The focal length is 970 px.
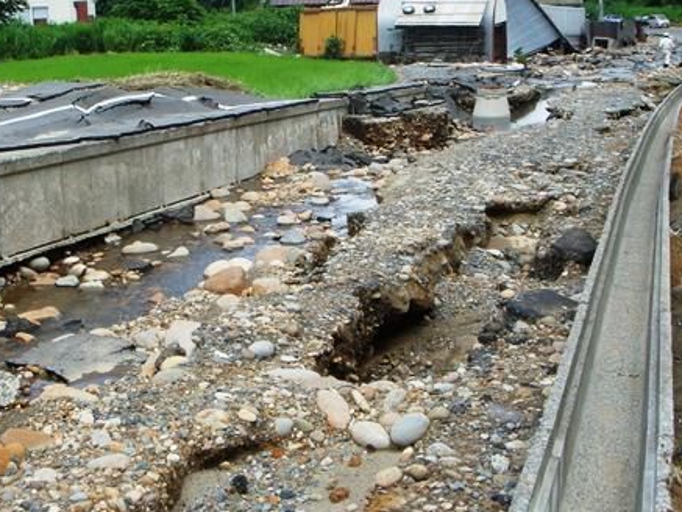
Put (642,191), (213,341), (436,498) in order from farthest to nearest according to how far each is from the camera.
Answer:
(642,191) > (213,341) > (436,498)

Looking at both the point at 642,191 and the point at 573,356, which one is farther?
the point at 642,191

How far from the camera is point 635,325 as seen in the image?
19.5ft

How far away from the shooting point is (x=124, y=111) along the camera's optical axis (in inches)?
461

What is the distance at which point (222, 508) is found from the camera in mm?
4287

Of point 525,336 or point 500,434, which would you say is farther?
point 525,336

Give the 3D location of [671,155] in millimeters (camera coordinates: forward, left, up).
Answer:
(12710, -4236, 1295)

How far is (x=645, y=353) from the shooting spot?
17.7 feet

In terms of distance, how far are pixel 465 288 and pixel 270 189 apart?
5.41 meters

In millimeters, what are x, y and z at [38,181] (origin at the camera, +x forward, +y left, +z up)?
(8781, 2793, 684)

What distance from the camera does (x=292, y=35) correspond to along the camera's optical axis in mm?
42364

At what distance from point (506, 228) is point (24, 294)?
5058mm

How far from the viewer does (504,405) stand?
16.8ft

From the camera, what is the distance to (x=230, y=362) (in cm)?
569

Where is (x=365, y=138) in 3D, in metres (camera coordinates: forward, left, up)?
(17.07, -0.44, 2.07)

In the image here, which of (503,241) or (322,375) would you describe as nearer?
(322,375)

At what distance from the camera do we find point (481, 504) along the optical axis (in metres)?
4.03

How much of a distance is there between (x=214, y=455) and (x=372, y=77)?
67.0 ft

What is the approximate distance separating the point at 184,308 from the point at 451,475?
3.48 metres

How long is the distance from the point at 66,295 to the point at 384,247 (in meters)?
2.71

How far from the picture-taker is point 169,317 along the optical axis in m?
7.10

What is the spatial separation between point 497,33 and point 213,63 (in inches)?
633

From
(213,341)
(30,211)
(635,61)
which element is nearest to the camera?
(213,341)
